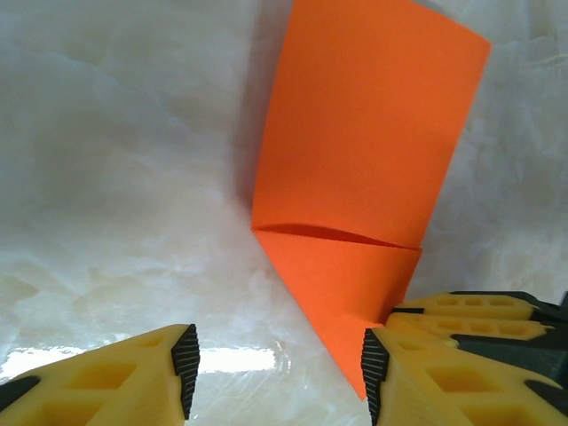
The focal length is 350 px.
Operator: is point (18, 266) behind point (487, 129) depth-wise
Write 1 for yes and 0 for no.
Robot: 0
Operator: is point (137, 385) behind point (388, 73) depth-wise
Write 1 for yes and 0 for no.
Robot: 0
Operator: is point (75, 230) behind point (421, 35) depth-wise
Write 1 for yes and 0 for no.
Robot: 0
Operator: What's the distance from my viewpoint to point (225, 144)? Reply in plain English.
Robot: 13.8cm or so.
